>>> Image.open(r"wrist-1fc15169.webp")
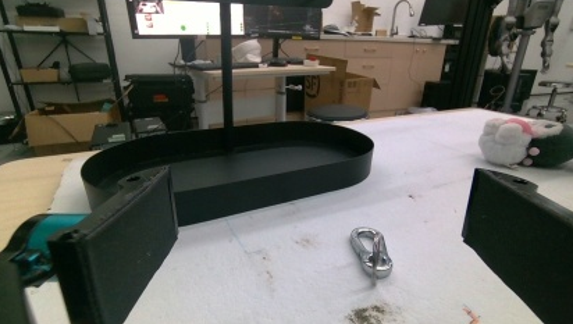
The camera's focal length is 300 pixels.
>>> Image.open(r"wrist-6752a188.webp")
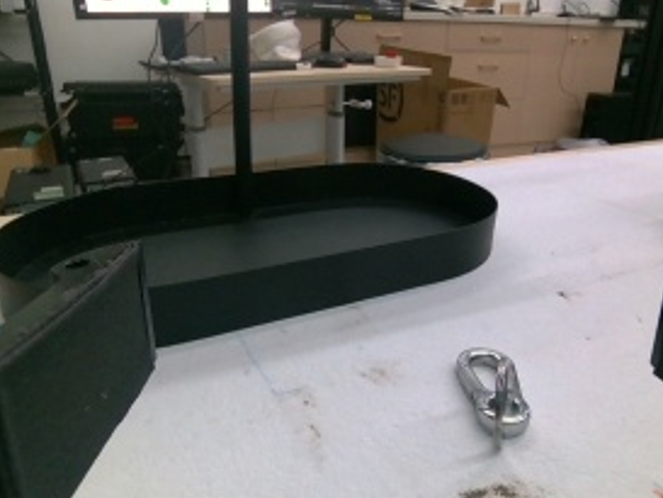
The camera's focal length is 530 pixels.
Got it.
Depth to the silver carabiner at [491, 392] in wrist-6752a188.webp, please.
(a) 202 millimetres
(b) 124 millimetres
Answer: a
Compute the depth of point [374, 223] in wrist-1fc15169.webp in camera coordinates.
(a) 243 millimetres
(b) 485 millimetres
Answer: a
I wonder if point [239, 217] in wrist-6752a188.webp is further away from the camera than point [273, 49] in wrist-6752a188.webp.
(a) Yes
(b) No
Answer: b
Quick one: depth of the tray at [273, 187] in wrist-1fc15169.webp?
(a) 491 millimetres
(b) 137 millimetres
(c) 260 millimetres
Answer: c
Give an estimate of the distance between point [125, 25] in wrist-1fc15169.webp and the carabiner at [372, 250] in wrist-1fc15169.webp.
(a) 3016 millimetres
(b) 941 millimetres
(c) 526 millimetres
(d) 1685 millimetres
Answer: a
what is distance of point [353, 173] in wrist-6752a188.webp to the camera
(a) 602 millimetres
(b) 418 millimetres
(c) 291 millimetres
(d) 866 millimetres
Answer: b
